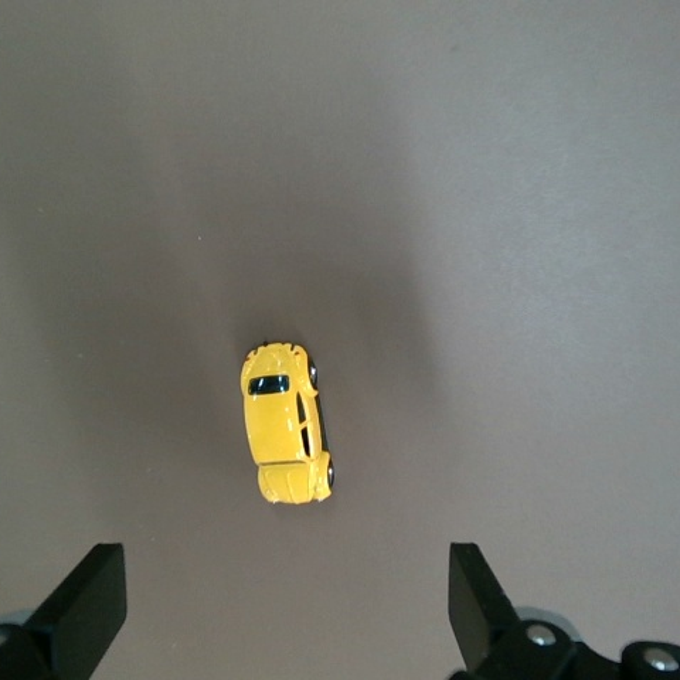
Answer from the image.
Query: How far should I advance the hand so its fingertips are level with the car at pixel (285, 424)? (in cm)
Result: 16.4 cm in the pointing direction.
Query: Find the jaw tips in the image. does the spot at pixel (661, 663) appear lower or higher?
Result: The spot at pixel (661, 663) is lower in the image.
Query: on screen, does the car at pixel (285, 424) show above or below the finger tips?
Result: The car at pixel (285, 424) appears above the finger tips in the picture.
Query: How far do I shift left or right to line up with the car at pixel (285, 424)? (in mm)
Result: Around 12 mm left.
